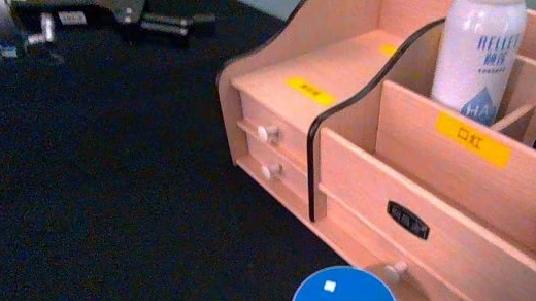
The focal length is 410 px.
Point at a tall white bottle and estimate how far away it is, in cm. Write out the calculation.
Location: (486, 22)
Endpoints: (448, 16), (520, 40)
Size in pixels = √((520 − 448)² + (40 − 16)²) = 76 px
Real size ≈ 4.2 cm
Depth = focal length × real size / size in pixels = 410 × 4.2 / 76 = 22.7 cm
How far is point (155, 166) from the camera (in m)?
0.374
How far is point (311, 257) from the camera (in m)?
0.296
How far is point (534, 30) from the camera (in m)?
0.292
